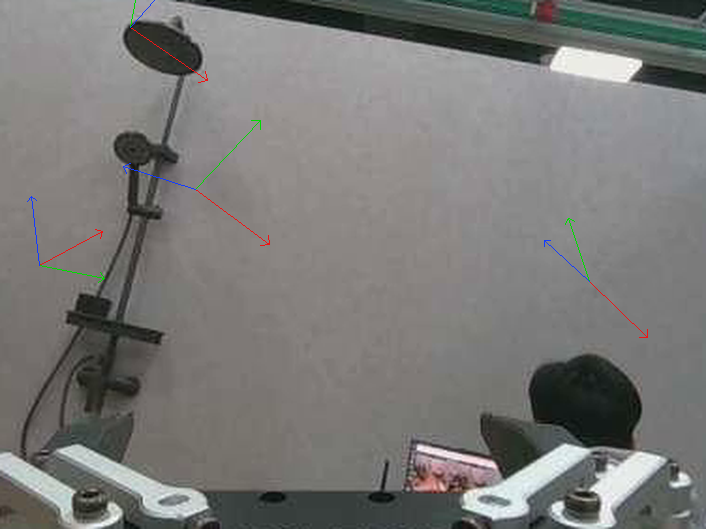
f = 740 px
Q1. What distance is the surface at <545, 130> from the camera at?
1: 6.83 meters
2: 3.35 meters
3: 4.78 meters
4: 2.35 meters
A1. 4

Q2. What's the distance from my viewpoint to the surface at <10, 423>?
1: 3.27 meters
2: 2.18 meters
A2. 2

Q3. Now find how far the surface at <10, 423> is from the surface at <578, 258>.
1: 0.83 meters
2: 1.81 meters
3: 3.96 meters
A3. 2

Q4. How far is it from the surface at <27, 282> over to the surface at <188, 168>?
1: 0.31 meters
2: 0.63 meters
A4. 2

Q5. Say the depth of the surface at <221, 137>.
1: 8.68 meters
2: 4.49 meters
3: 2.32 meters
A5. 3

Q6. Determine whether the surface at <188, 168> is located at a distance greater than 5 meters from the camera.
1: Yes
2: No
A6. 2

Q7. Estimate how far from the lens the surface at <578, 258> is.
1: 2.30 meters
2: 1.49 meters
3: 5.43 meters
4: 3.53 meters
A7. 1

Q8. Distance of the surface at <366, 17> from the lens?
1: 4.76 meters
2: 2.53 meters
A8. 1

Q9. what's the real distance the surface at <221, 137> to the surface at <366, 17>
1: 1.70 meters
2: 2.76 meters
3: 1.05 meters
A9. 2

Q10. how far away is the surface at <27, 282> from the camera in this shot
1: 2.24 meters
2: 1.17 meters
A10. 1

